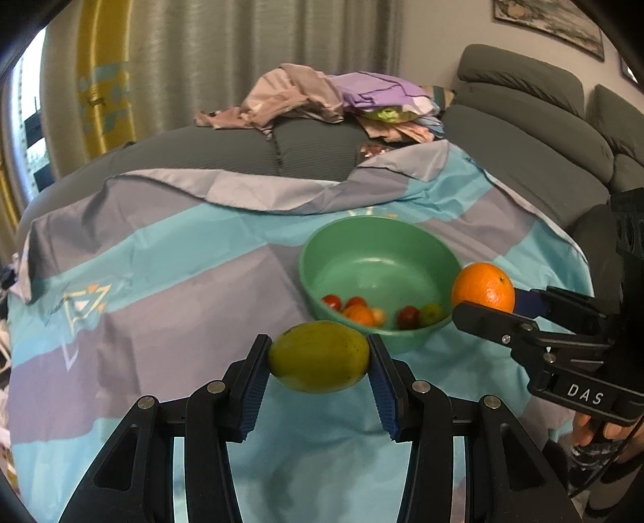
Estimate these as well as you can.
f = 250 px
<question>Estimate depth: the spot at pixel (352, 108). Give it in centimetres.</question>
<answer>52.6 centimetres</answer>
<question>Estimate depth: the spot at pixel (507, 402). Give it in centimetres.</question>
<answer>21.0 centimetres</answer>
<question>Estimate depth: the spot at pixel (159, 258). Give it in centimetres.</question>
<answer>39.2 centimetres</answer>
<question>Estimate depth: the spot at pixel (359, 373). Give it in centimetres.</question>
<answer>10.0 centimetres</answer>
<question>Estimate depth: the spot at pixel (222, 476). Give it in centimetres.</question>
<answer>4.1 centimetres</answer>
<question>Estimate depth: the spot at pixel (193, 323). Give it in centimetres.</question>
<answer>29.4 centimetres</answer>
